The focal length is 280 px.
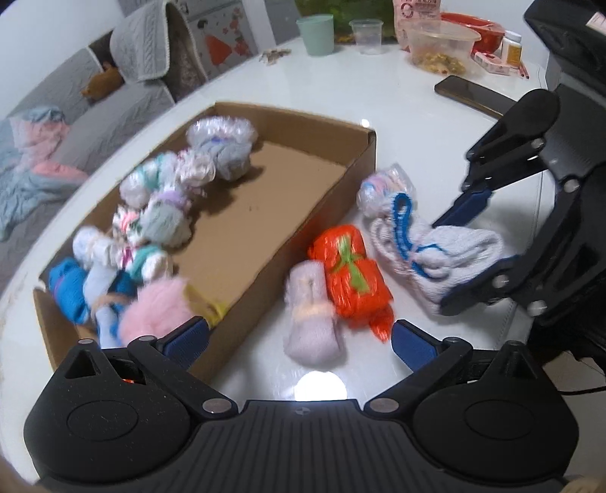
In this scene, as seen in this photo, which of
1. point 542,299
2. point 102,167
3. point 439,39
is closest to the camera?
point 542,299

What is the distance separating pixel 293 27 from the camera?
1.028 metres

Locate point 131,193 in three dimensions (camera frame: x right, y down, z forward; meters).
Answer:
(-0.172, -0.062, 0.242)

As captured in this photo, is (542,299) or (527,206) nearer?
(542,299)

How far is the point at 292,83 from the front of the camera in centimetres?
38.2

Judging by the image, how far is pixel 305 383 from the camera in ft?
0.516

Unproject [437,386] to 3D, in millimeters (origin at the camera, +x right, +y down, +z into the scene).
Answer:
(37, 36, 65)

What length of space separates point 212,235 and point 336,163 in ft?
0.419

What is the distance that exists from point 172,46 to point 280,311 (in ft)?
3.773

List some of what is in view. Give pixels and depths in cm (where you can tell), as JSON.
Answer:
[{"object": "phone", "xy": [473, 96], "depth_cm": 28.0}, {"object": "clear cup", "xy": [366, 35]}, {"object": "green cup", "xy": [314, 34], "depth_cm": 40.3}]

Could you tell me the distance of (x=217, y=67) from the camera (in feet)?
3.777

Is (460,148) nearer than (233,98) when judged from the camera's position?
Yes

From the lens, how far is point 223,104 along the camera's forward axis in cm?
28.1

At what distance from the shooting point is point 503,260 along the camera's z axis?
0.108 metres

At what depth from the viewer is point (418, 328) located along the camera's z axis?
11.7cm

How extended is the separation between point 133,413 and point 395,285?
0.165 metres

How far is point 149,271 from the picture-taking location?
0.190m

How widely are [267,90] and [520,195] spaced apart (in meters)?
0.372
